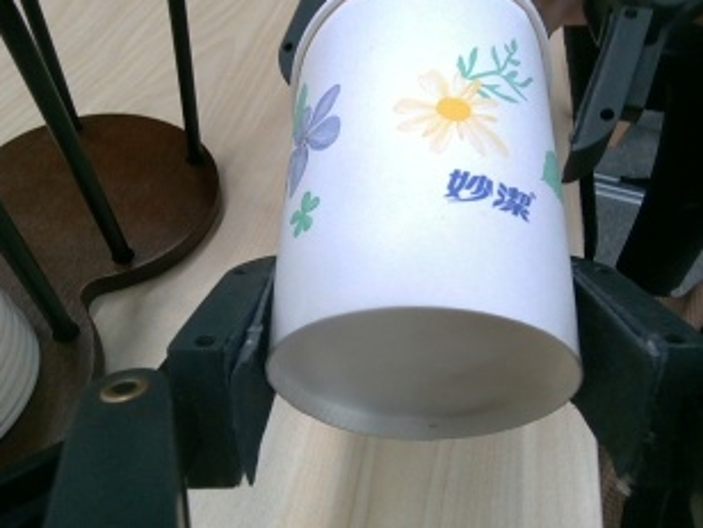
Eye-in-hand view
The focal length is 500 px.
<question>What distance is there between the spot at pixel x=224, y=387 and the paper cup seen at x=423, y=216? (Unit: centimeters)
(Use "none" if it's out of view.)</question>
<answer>3.4 cm</answer>
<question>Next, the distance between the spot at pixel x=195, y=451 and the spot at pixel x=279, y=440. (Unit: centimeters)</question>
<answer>11.4 cm</answer>
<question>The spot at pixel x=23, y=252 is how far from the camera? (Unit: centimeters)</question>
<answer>14.7 cm</answer>
